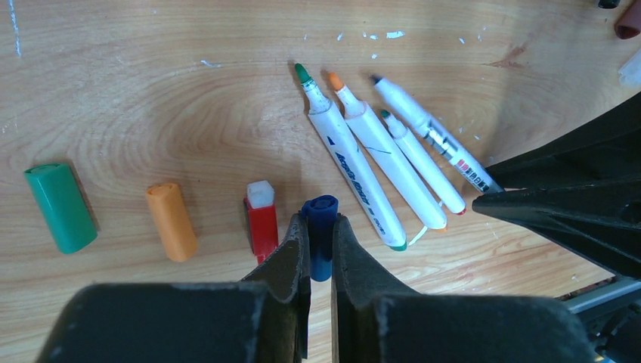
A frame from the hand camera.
### right of the claw: the green cap at (50, 177)? (yes/no)
No

